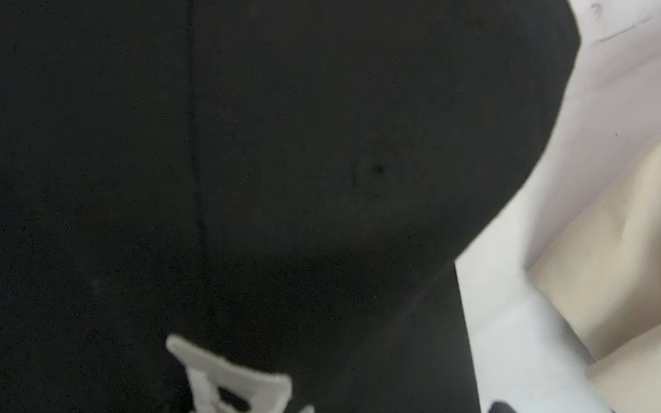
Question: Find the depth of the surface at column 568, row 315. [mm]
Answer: Estimated at 162 millimetres.

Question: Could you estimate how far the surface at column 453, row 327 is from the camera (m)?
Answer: I'd say 0.157 metres.

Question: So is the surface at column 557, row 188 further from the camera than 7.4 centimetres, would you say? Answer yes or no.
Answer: Yes

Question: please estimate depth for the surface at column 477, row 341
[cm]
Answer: I'd estimate 16.2 centimetres.

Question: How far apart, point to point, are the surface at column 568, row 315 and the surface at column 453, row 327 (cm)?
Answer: Roughly 4.5 centimetres in a straight line.

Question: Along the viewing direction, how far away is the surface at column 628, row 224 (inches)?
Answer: The depth is 6.1 inches.

